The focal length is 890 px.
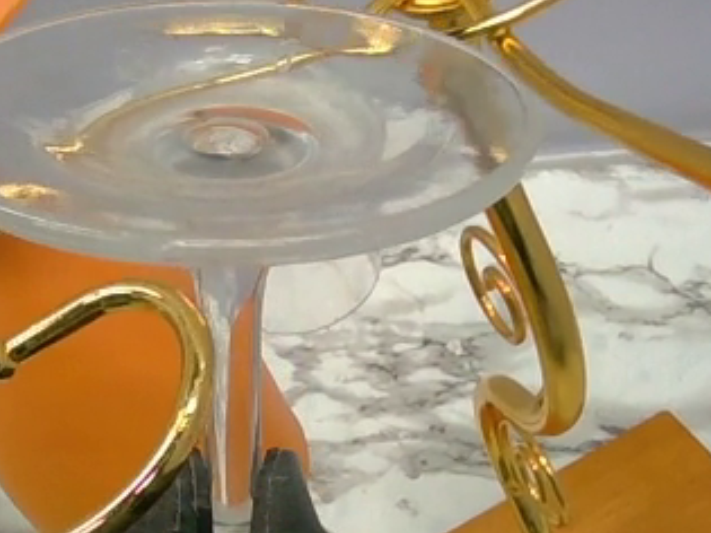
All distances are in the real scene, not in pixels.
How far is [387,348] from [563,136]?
0.633 feet

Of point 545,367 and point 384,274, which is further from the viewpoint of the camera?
point 384,274

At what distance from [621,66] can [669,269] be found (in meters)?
0.13

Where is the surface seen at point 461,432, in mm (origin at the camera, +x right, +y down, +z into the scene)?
(55, 87, 466)

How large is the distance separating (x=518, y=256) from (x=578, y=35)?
0.39m

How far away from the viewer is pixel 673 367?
1.533ft

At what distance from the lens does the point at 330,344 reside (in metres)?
0.53

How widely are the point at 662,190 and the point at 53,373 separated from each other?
1.449 ft

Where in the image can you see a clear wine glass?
[222, 127]

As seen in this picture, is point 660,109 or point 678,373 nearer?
point 678,373

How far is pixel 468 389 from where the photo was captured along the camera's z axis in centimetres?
48.4

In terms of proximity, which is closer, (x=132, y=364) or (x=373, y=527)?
(x=132, y=364)

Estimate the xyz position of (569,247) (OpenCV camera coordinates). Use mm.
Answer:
(126, -10, 540)

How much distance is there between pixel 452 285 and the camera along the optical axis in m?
0.54

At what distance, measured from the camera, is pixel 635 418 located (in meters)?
0.45

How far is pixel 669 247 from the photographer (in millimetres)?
525

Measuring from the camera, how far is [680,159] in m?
0.10

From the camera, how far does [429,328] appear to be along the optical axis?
0.52 metres
